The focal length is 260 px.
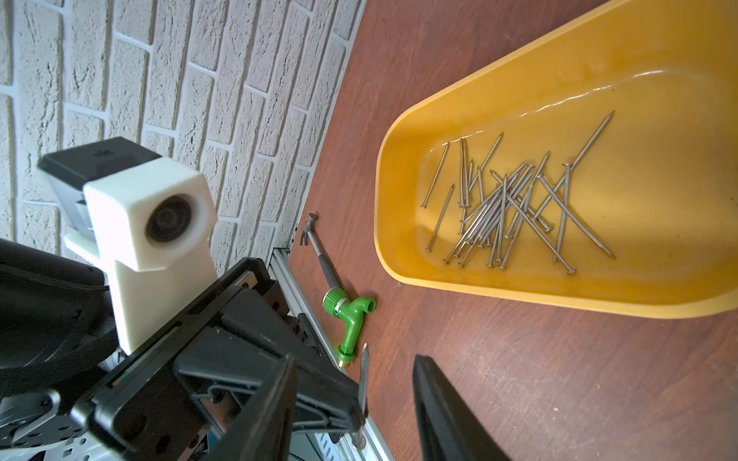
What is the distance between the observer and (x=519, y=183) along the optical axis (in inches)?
9.01

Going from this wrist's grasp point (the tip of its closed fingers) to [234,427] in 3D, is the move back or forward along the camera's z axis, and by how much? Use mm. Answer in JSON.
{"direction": "back", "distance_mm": 31}

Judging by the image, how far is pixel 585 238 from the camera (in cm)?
19.3

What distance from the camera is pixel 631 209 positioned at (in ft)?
0.58

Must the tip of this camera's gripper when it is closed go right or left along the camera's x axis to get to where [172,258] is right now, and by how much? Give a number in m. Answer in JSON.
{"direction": "left", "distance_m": 0.074}

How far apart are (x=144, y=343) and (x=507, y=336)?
262 mm

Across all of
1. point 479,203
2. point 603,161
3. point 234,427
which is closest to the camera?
point 234,427

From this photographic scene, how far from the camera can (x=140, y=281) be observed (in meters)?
0.12

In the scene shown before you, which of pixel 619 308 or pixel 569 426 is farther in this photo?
pixel 569 426

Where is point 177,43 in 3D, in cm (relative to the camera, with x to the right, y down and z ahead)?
(-29.7, -28.3, 43.0)

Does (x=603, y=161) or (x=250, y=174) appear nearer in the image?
(x=603, y=161)

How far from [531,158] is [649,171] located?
7.2cm

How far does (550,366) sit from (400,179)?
21.0 cm

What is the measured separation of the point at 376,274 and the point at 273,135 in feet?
1.26

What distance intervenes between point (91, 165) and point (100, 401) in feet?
0.30

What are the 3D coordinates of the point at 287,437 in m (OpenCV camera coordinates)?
(-0.023, 0.065, 0.085)

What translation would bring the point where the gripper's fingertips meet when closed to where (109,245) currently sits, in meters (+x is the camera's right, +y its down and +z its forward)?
(-0.092, -0.044, 0.001)

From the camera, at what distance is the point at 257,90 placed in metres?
0.52

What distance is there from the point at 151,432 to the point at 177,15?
1.770ft

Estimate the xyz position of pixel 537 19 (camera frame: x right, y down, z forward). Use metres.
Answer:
(0.165, -0.175, 0.235)

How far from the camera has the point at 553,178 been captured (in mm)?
211

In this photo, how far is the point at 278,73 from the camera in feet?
1.73

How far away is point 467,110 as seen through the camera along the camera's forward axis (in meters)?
0.24

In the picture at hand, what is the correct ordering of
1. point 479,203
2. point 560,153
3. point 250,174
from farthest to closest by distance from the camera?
point 250,174
point 479,203
point 560,153

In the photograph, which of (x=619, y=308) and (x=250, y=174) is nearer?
(x=619, y=308)

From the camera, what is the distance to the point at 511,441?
0.22 meters

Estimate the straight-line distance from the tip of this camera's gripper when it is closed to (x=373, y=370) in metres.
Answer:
0.29
